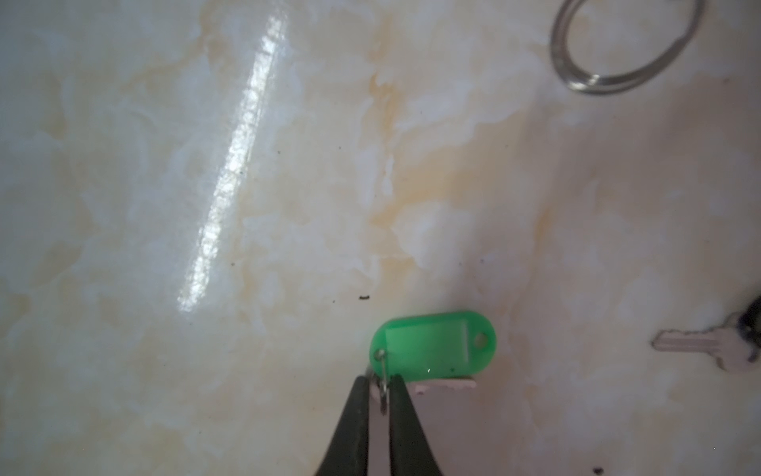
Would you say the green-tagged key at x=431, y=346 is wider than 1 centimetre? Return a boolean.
true

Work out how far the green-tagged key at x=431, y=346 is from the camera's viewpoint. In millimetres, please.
The green-tagged key at x=431, y=346 lies at roughly 99 millimetres from the camera.

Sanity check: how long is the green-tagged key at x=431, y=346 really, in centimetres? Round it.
In the real world, the longest dimension of the green-tagged key at x=431, y=346 is about 5 centimetres.

